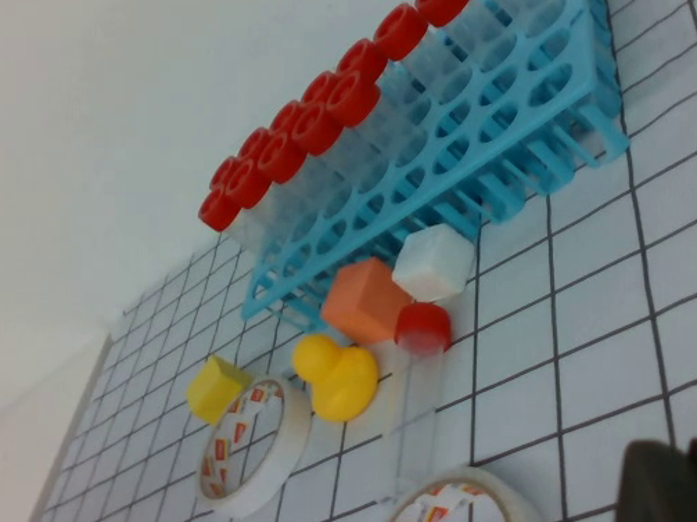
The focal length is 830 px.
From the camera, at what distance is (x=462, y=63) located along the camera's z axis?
0.464 m

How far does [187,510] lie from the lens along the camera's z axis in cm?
53.2

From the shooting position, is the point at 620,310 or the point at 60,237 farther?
the point at 60,237

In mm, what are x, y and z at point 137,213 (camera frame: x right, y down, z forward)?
(-201, -45, 798)

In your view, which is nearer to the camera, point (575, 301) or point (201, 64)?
point (575, 301)

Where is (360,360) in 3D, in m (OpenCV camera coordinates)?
(0.007, 0.053, 0.445)

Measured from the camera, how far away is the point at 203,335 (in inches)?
26.58

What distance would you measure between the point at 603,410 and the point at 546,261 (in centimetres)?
9.5

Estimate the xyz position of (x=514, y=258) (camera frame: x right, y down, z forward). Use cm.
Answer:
(8.3, -0.1, 42.1)

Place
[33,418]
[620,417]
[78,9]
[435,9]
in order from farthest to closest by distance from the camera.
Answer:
[33,418] → [78,9] → [435,9] → [620,417]

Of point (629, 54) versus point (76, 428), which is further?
point (76, 428)

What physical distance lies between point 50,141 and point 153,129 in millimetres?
100

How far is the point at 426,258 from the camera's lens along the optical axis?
0.432 metres

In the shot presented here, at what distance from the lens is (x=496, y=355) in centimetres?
39.1

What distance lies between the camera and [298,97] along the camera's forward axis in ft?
2.231

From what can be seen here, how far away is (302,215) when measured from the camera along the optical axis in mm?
503

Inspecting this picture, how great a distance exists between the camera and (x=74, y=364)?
94.6cm

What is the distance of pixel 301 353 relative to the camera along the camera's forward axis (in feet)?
1.484

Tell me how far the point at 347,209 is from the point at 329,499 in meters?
0.162

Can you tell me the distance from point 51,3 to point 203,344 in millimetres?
287

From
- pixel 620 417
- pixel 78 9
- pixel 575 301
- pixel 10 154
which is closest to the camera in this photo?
pixel 620 417

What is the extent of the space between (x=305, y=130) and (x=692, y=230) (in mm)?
211

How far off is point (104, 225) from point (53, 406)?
0.245 meters
